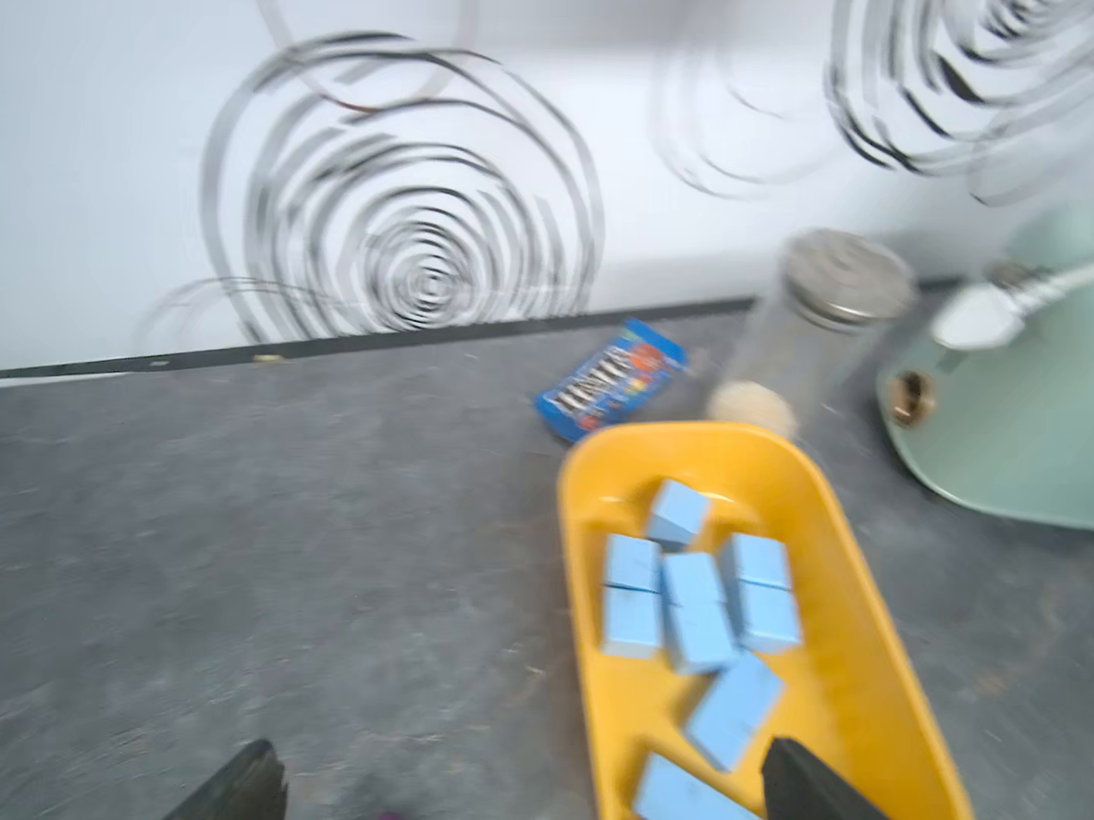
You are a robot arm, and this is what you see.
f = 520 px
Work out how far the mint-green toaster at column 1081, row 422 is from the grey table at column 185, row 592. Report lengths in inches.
21.5 in.
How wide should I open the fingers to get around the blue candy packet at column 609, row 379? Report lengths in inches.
2.3 in.
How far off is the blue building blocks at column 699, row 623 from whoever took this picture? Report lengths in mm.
298 mm.
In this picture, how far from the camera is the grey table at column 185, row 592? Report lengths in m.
0.324 m.
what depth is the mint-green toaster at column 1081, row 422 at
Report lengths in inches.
11.8 in.
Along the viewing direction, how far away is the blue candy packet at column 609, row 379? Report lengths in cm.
42.2 cm.
